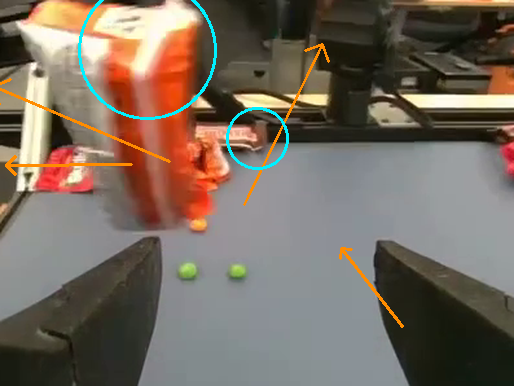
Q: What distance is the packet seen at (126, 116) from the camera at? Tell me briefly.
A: Roughly 7.0 cm.
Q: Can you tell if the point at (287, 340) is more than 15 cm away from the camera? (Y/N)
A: Y
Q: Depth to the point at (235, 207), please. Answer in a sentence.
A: It's roughly 39.8 cm from the lens.
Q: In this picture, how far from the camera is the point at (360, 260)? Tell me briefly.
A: Around 34.2 cm.
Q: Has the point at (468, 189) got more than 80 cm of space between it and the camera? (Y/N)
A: N
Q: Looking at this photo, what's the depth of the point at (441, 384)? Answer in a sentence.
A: The depth is 8.0 cm.
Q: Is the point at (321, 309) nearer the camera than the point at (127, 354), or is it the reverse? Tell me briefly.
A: the point at (127, 354)
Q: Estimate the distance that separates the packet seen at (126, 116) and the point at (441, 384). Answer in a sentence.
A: I'd say 7.5 cm.
